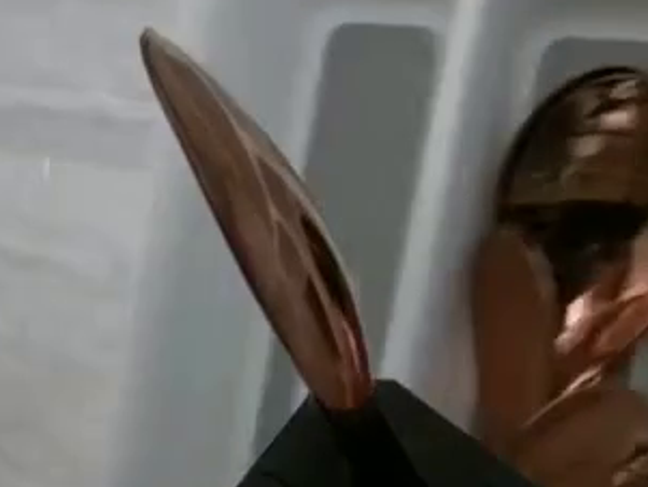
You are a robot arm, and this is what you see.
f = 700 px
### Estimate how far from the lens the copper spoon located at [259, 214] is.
8.8 centimeters

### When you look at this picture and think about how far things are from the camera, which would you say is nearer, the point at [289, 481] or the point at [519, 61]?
The point at [289, 481]

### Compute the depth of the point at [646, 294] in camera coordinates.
14.0 centimeters

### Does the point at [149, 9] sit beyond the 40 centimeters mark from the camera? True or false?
False

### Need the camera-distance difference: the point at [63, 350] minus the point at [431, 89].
3.9 centimeters

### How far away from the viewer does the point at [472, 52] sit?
14.1 centimeters

